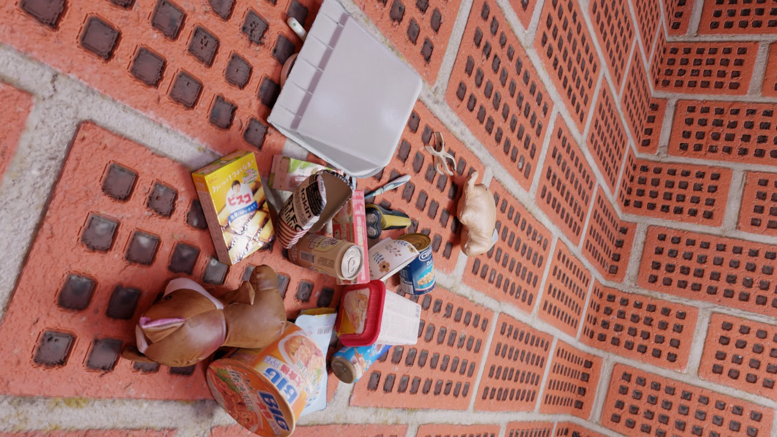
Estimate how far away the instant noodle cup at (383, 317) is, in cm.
100.8
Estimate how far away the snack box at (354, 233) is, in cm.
92.4
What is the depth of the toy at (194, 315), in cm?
71.5
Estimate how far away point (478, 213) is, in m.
1.293
